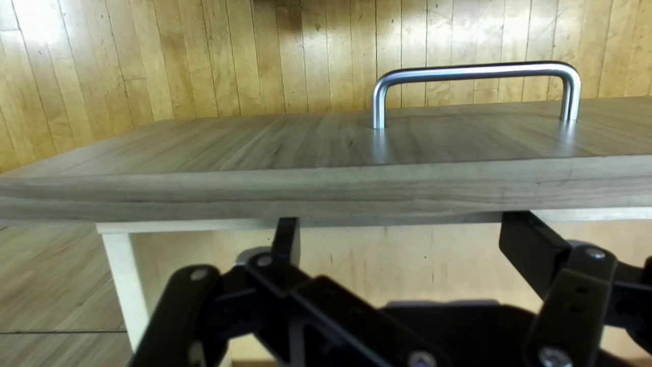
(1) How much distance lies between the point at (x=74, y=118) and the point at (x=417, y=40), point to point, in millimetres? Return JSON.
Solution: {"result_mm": 914}
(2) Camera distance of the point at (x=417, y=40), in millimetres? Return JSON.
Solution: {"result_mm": 878}
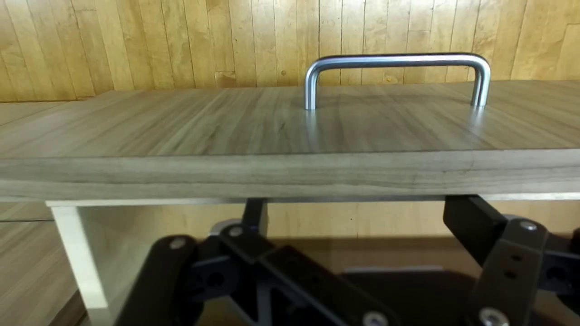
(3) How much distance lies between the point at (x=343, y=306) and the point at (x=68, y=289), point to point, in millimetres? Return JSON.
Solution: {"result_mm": 245}
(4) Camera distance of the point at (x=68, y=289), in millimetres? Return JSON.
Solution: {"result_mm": 239}
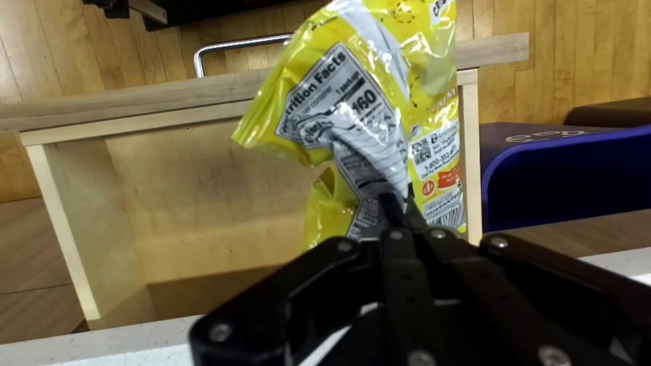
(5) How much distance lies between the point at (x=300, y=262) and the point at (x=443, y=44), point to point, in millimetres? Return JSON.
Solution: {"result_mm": 107}
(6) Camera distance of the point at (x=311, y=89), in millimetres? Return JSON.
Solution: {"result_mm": 139}
